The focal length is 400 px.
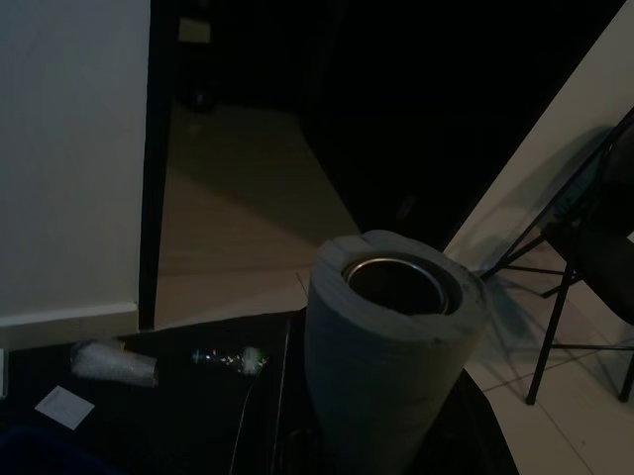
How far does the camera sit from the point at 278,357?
0.238 feet

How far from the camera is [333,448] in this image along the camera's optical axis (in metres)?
0.07

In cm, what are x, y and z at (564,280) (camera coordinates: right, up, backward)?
(60.5, -11.6, -96.4)

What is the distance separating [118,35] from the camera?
472mm

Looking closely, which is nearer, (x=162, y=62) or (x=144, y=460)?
(x=162, y=62)

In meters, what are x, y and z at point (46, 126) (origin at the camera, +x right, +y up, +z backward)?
(-0.348, 0.138, -0.508)

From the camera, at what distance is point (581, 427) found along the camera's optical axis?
101.1 cm

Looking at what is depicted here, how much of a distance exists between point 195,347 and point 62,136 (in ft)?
1.65

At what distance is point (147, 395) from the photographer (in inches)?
29.35

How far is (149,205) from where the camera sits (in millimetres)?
649

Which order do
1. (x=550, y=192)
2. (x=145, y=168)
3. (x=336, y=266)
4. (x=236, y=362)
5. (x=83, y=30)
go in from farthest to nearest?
(x=550, y=192) > (x=236, y=362) > (x=145, y=168) > (x=83, y=30) > (x=336, y=266)

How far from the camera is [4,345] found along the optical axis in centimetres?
71.1

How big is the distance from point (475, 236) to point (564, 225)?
216 millimetres

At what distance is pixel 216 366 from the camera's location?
2.698 ft

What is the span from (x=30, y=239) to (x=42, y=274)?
8.1 cm

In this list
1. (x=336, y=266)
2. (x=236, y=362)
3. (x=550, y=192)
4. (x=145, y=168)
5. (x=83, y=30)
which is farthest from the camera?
(x=550, y=192)

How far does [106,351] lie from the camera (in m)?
0.73

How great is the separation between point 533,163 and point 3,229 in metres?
1.08

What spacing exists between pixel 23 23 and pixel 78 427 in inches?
24.19

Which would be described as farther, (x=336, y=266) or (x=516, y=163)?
(x=516, y=163)

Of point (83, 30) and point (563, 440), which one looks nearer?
point (83, 30)

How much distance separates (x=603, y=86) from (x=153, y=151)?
3.053 ft

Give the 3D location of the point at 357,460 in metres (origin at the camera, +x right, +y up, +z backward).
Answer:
(0.007, -0.038, -0.065)
